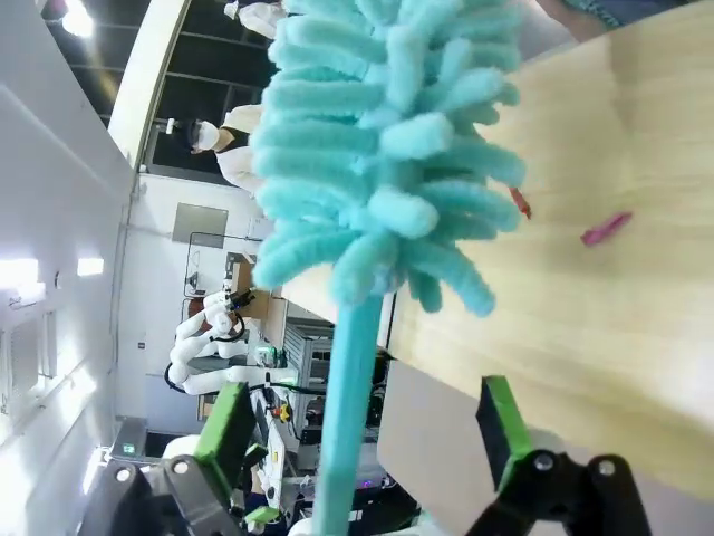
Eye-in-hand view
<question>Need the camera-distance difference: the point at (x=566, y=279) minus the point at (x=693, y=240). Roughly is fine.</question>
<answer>6 centimeters</answer>
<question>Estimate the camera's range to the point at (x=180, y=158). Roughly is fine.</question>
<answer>603 centimeters</answer>
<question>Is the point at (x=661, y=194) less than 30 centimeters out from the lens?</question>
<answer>yes</answer>
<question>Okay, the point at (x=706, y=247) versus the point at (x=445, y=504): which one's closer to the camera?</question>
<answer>the point at (x=706, y=247)</answer>
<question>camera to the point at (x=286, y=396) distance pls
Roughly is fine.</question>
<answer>226 centimeters</answer>
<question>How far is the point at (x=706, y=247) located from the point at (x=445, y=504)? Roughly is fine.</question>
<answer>78 centimeters</answer>
